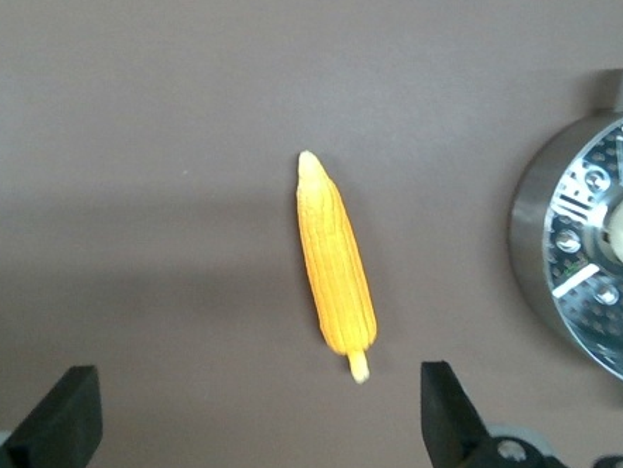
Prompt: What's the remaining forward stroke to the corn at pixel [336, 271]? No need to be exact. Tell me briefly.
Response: Approximately 30 centimeters.

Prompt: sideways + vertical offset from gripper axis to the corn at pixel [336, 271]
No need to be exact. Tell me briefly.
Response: You'd move 5 centimeters to the right and 6 centimeters down.

